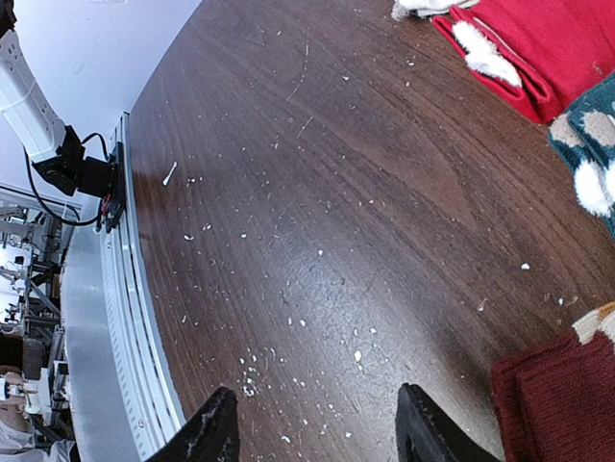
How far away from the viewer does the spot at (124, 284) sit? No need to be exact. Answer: The camera is 0.37 m from the spot at (124, 284).
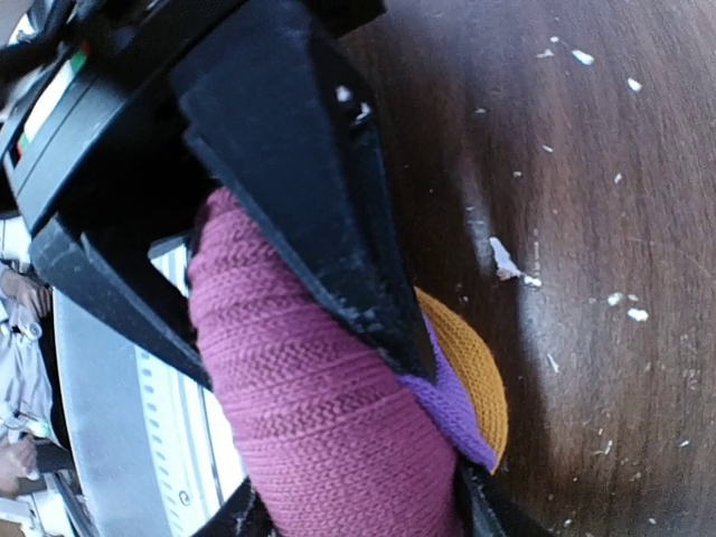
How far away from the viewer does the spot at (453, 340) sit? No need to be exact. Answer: The camera is 0.08 m from the spot at (453, 340).
